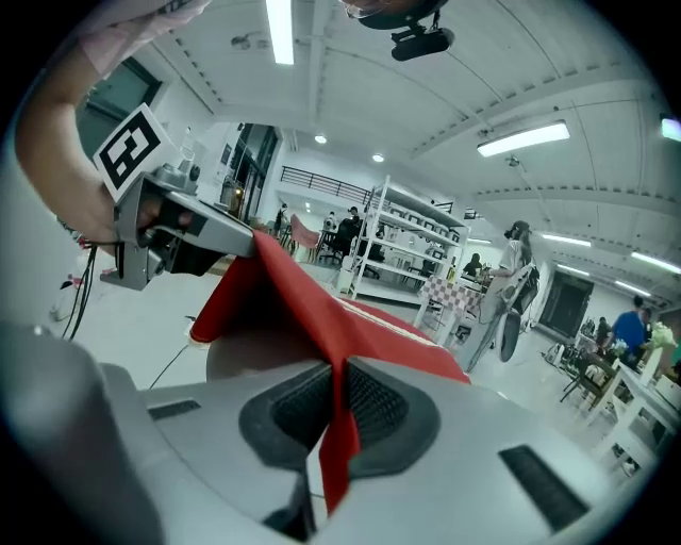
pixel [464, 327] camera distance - 221.9 cm
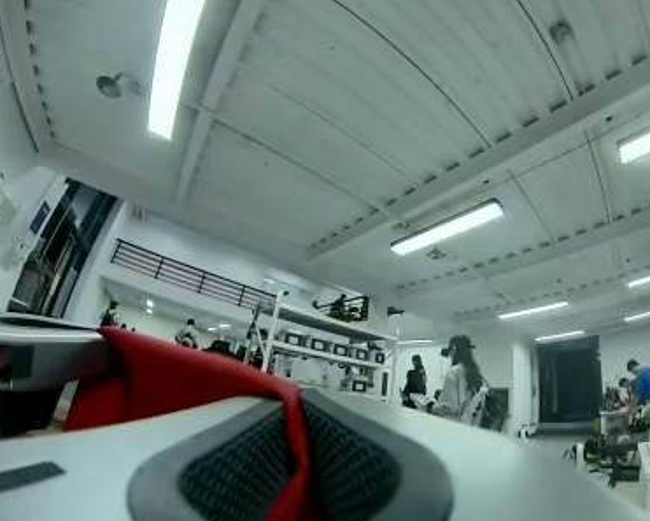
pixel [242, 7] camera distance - 101.4 cm
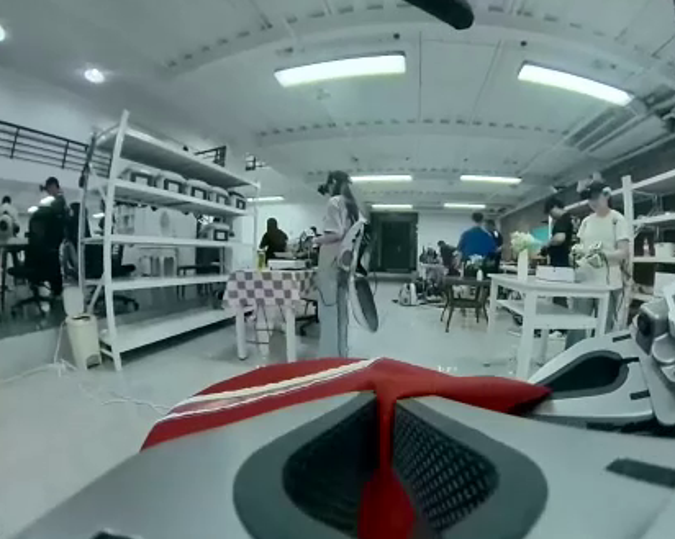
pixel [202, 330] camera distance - 283.1 cm
